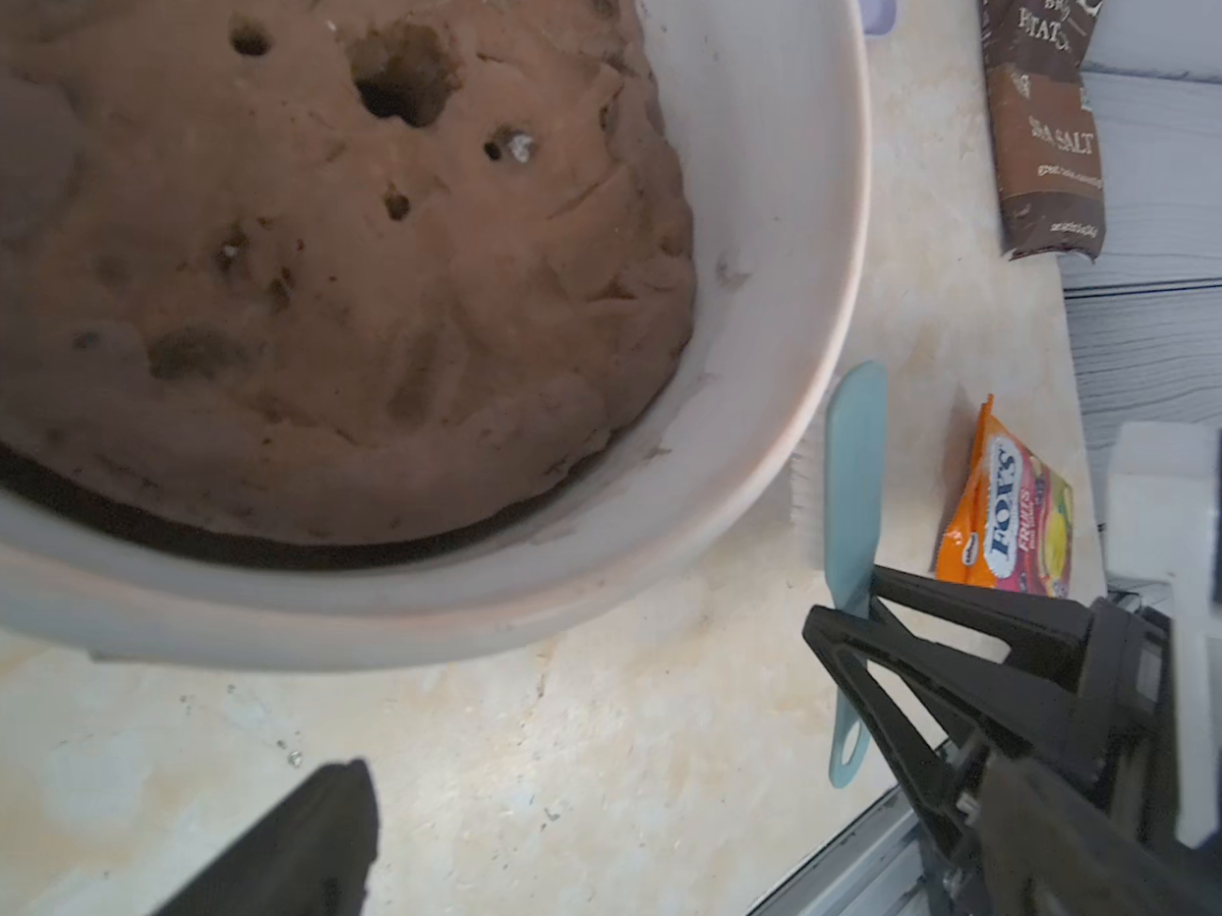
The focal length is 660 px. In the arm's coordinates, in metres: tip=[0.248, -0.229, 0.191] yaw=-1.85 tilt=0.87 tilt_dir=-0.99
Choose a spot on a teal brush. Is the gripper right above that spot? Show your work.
Teal brush: at (843, 447)
Where the gripper would land: (481, 679)
Offset right in the picture ≈ 0.101 m
Offset up in the picture ≈ 0.049 m
Picture right, in the arm's axes = (cos(yaw), sin(yaw)) = (cos(-1.85), sin(-1.85)) = (-0.276, -0.961)
Picture up, in the arm's axes = (-sin(yaw), cos(yaw)) = (0.961, -0.276)
Move = offset right × picture right + offset up × picture up = 0.101 × (-0.276, -0.961) + 0.049 × (0.961, -0.276) = (0.019, -0.111) m
Goal = tip + move = (0.248, -0.229) + (0.019, -0.111) = (0.267, -0.340) m
Distance to move = √(0.019² + (-0.111)²) = 0.113 m
Lined up (within 0.02 m)? 0.113 ≥ 0.02, so no
